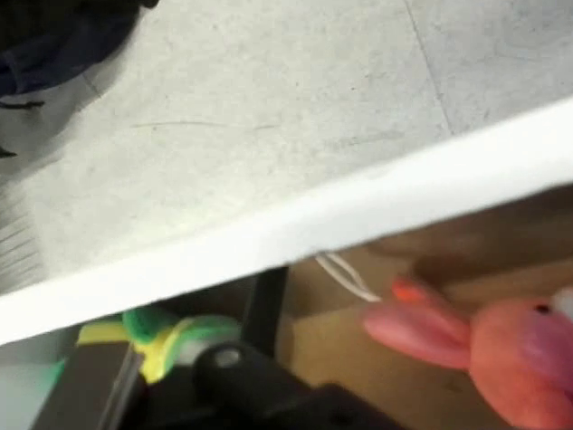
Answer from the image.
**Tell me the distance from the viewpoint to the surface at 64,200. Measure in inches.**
About 42.0 inches.

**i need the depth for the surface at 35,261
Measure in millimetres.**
About 1125 millimetres.

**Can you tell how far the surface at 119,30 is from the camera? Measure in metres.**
About 0.917 metres.

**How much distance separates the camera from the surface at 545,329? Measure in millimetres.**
About 154 millimetres.

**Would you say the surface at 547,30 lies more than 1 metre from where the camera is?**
No.

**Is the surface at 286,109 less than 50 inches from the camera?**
Yes.

